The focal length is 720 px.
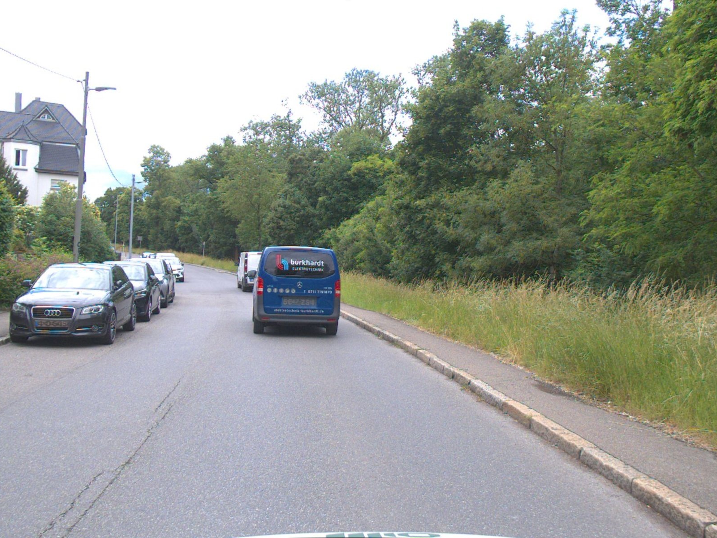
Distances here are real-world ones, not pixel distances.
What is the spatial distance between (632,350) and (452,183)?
20.0 meters

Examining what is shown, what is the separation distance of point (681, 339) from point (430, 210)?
691 inches

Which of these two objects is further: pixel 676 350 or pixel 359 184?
pixel 359 184

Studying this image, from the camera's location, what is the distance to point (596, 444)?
6108mm

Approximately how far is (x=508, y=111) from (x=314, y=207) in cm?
3961

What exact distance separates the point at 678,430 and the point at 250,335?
9.85 meters

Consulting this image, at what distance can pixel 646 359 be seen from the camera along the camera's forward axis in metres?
7.35

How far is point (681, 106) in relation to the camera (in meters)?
12.2

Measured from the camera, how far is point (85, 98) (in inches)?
958

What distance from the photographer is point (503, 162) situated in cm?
2473

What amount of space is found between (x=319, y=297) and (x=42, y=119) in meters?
72.8

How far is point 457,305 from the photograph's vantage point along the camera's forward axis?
14.7 metres

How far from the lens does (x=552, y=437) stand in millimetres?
6618

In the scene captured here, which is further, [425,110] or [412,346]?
[425,110]

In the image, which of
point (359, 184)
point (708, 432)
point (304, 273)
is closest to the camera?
point (708, 432)

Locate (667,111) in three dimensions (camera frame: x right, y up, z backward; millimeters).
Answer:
(5418, 2632, -12753)

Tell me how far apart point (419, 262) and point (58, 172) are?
5900 centimetres

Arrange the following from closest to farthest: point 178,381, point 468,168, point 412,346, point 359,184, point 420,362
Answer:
point 178,381 < point 420,362 < point 412,346 < point 468,168 < point 359,184

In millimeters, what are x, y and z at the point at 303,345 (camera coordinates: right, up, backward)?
(-1072, -1423, -14122)

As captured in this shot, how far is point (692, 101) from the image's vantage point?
11.4 meters

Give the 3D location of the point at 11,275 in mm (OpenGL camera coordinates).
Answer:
(-8550, -155, -17693)

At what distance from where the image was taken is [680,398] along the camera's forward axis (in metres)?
7.39

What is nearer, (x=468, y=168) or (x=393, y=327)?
(x=393, y=327)
